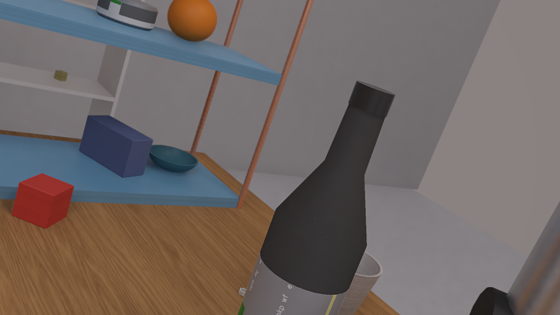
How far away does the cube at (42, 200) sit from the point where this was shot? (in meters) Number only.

0.628

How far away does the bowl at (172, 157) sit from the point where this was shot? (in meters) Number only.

0.959

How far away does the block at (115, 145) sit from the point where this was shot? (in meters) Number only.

0.818

